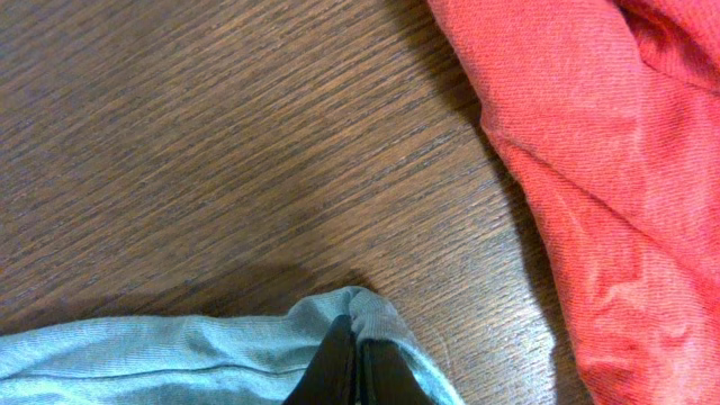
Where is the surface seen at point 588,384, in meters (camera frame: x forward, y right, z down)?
(0.091, 0.058, 0.046)

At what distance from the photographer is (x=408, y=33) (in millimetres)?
90

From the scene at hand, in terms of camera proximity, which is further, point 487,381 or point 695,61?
point 487,381

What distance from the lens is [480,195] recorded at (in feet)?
0.305

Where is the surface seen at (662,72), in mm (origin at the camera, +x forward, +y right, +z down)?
(82, 69, -29)

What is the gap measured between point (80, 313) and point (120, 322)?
1.3 cm

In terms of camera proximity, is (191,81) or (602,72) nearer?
(602,72)

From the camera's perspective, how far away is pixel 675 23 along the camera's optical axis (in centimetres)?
6.8

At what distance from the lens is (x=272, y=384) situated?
0.098 m

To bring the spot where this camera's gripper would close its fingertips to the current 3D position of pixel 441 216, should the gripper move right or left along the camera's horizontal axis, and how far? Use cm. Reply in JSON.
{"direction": "right", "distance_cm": 2.2}

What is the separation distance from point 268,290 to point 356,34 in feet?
0.231

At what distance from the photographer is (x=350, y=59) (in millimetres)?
91

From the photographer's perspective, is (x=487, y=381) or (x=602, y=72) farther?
(x=487, y=381)

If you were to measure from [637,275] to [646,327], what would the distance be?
1.3 cm

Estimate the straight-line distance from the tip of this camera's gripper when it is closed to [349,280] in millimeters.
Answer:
14

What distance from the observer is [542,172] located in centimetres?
8.3

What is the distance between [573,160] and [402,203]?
1.55 inches

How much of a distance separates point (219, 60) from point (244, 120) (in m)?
0.017

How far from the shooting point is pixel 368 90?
9.2 cm

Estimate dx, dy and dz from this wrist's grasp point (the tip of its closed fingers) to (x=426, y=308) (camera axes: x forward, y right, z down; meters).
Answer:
(0.002, 0.019, -0.006)

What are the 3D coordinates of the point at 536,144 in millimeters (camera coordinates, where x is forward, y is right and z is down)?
(77, 38, -12)

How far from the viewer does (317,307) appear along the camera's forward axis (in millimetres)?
96

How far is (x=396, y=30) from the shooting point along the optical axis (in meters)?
0.090
